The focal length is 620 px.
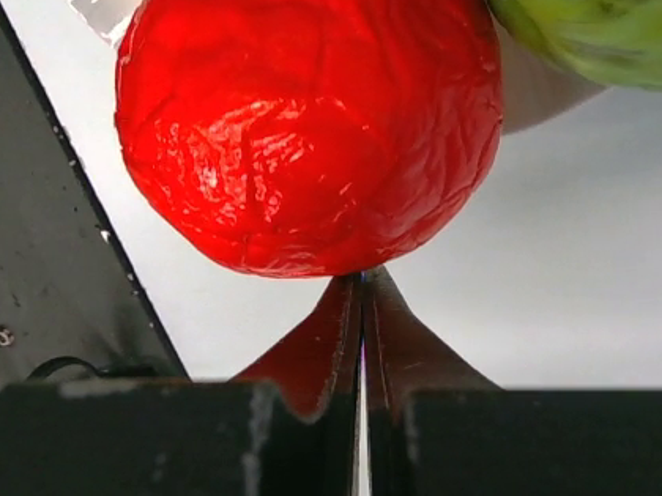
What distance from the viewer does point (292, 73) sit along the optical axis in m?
0.095

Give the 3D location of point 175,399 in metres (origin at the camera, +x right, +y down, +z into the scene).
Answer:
(-0.009, 0.008, 0.036)

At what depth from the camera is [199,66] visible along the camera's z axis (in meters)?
0.099

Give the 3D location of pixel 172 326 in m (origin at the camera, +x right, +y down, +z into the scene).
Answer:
(-0.068, 0.033, 0.274)

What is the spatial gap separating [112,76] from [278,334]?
0.118 metres

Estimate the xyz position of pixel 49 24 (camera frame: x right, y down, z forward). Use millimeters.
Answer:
(-100, -80, 218)

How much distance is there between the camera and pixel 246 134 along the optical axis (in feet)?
0.319

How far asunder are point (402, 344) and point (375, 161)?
2.9 centimetres

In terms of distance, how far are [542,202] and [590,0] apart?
129 millimetres

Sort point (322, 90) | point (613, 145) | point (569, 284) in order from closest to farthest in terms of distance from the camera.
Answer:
point (322, 90), point (613, 145), point (569, 284)

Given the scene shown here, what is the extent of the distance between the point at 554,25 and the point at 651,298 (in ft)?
0.491

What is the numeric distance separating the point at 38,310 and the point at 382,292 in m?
0.217

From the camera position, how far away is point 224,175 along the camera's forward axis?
101 mm

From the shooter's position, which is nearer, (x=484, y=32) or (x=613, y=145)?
(x=484, y=32)

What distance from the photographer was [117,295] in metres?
0.271

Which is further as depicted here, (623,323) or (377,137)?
(623,323)

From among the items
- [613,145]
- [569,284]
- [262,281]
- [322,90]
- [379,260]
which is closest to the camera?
[322,90]

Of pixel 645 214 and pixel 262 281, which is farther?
pixel 262 281

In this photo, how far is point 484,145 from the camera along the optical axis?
0.383 feet

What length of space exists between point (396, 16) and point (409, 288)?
5.67 inches

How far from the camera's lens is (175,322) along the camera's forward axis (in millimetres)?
272

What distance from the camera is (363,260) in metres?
0.116

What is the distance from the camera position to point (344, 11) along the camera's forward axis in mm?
95
